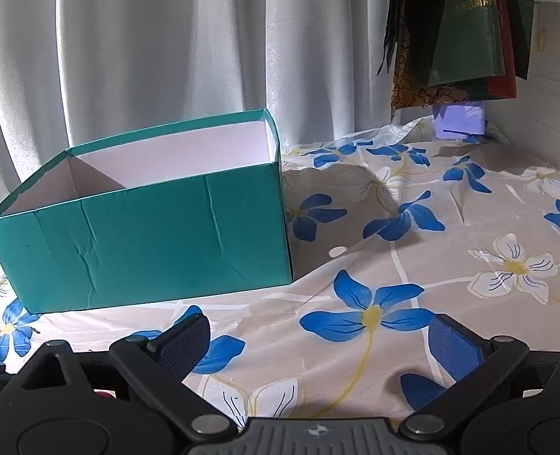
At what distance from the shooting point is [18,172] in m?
0.535

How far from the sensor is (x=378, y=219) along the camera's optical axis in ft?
1.267

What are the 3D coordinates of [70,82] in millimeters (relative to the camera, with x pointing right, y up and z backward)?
(-334, 224, -471)

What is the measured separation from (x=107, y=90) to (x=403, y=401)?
0.570m

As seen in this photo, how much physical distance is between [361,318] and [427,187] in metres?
0.244

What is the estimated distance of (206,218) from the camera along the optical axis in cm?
27.1

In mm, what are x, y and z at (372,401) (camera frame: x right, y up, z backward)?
(55, -107, -200)

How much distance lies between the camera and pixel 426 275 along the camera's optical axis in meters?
0.294

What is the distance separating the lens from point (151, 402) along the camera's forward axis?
6.5 centimetres

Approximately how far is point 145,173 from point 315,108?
0.298m

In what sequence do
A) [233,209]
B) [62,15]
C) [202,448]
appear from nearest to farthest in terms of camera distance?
1. [202,448]
2. [233,209]
3. [62,15]

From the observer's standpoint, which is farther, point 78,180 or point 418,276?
point 78,180

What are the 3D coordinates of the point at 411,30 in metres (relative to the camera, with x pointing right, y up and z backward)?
(0.147, 0.230, -0.359)

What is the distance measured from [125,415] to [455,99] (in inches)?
17.95

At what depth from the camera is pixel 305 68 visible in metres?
0.545

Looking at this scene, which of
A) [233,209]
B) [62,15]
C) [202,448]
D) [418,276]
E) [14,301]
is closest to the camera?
[202,448]

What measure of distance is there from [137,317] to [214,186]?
135mm

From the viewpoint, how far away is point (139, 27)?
47.4 cm

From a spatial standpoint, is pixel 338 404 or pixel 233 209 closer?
pixel 338 404

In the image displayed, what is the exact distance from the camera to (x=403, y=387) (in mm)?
204

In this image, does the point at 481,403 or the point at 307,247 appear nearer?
the point at 481,403

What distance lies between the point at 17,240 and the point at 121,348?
0.262 metres

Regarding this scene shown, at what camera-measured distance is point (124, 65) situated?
0.497m
